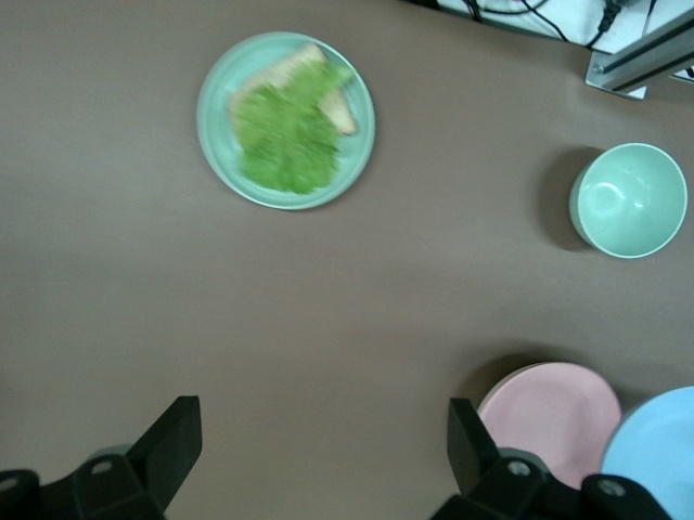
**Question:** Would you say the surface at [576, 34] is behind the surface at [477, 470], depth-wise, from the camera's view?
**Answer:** Yes.

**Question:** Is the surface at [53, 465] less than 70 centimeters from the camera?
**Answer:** Yes.

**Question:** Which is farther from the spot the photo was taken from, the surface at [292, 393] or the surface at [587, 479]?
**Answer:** The surface at [292, 393].

